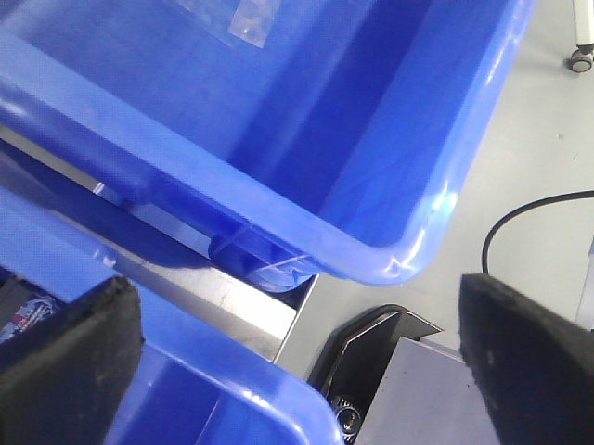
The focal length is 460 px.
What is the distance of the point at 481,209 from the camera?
113.4 centimetres

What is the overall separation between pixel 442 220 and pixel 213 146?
18.3cm

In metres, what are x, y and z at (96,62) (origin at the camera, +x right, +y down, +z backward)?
(-0.133, -0.093, -0.305)

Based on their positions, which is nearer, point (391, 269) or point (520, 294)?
point (520, 294)

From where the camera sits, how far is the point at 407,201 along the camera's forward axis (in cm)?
19.5

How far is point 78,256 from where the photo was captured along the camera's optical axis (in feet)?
0.469

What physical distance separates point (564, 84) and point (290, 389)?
141.0cm

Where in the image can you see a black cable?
(516, 211)

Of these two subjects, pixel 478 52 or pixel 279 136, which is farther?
pixel 279 136

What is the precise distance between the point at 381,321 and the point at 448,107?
74.0 cm

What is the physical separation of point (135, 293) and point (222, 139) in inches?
8.67

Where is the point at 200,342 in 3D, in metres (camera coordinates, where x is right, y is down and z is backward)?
(-0.031, 0.045, -0.149)

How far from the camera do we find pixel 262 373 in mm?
153

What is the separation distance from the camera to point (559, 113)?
4.122 ft

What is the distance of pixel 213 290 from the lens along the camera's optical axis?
28.5cm

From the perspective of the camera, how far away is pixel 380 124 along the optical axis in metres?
0.342

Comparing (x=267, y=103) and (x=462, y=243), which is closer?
(x=267, y=103)

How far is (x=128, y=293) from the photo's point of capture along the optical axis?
10.6cm
